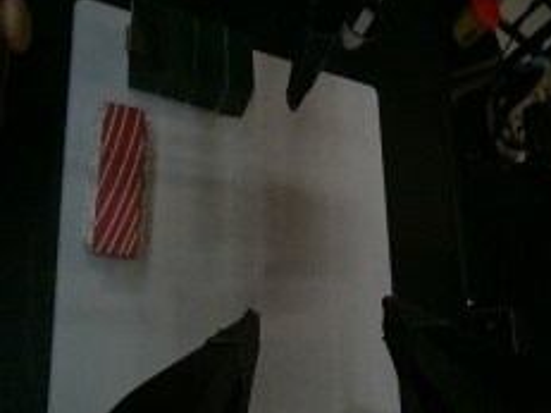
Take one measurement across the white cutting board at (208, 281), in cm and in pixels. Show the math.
Physical size ~ 29.1 cm
Edges: (58, 281), (389, 281)
Size in pixels = 389 - 58 = 331 px
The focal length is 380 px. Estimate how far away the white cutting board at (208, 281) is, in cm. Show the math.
Depth = focal length * physical size / size in pixels = 380 * 29.1 / 331 = 33.4 cm
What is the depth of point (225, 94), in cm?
30.6
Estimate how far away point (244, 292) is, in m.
0.318
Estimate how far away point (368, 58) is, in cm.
42.7
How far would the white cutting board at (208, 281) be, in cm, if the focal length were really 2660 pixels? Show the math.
Depth = focal length * physical size / size in pixels = 2660 * 29.1 / 331 = 233.9 cm
